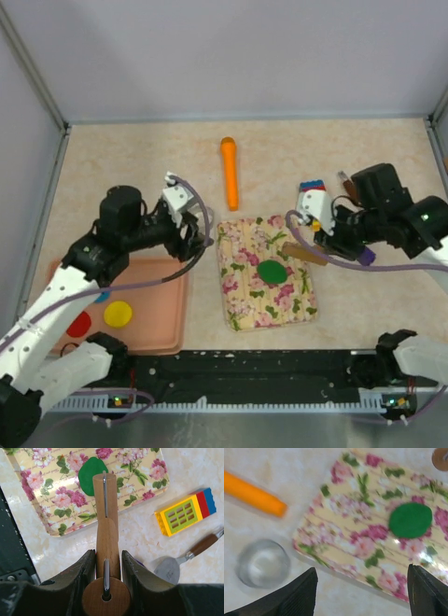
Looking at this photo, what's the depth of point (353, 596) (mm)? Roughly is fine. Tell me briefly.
Depth: 344 mm.
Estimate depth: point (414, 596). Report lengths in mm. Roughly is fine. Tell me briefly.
Approximately 127 mm.
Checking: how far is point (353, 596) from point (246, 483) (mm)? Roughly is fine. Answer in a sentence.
It comes to 250 mm.
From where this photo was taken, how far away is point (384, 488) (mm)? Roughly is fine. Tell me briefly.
About 402 mm.
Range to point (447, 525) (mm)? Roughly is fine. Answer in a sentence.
I'd say 369 mm.
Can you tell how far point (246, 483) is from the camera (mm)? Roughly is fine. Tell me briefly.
399 mm, roughly.
